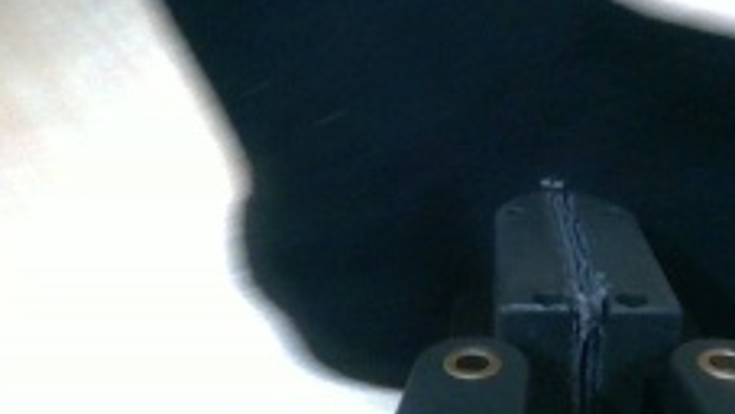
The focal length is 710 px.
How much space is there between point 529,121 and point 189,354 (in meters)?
0.08

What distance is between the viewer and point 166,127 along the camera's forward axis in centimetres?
17.3

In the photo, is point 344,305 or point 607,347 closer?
point 607,347

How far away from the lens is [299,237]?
13.8 centimetres

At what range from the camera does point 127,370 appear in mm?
150

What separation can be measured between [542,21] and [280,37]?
62mm

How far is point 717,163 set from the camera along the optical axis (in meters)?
0.11

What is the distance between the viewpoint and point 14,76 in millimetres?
194

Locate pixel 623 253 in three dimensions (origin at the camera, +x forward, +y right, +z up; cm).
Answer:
(8.5, 3.2, -0.6)

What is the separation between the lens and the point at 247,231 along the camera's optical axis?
5.92 inches

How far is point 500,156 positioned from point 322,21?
0.202 ft

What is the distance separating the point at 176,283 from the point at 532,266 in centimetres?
9.3

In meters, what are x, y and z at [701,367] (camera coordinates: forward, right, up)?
(0.066, 0.033, -0.016)

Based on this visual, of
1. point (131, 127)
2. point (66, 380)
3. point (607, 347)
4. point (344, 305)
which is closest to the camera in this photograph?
point (607, 347)

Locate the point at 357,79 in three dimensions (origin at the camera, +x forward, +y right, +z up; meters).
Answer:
(0.157, -0.001, 0.028)

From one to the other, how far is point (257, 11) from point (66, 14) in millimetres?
55

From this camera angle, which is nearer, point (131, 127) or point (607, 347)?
point (607, 347)

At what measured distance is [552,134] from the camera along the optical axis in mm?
130

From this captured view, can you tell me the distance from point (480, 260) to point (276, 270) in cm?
4.1

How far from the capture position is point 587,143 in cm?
12.5

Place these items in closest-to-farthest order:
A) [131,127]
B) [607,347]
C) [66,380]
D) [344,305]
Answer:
[607,347]
[344,305]
[66,380]
[131,127]

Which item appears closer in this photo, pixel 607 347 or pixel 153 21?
pixel 607 347

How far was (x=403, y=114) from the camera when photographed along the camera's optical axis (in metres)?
0.14
